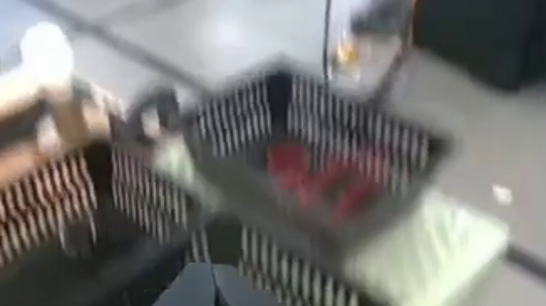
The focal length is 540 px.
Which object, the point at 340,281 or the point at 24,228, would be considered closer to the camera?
the point at 340,281

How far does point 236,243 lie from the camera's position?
30.1 centimetres

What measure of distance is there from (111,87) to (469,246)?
92.23 inches

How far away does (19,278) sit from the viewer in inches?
12.31

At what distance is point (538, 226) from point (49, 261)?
1.774m

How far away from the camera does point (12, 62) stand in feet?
8.827

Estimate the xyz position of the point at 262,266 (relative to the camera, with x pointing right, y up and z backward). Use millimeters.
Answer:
(-7, -62, -296)

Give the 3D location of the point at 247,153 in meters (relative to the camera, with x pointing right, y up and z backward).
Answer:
(-0.022, 0.000, -0.422)

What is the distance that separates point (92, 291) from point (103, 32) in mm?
2961

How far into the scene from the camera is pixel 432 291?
12.88 inches

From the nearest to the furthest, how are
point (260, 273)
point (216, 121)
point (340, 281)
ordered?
point (340, 281), point (260, 273), point (216, 121)

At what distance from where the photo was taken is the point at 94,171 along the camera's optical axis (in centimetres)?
35.5

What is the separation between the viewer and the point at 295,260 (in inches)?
10.98

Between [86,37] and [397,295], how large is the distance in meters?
2.916

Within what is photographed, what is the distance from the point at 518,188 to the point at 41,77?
174.7 cm

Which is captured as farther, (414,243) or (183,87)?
(183,87)

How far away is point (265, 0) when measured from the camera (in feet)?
10.852

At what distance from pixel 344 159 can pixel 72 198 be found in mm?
195

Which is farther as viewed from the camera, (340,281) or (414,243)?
(414,243)

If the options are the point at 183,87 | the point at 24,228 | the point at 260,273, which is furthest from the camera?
the point at 183,87

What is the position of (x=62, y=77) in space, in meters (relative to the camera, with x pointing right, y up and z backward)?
(-0.246, 0.090, -0.611)

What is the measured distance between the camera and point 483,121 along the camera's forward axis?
90.20 inches

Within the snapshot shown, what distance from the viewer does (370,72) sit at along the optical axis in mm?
2610
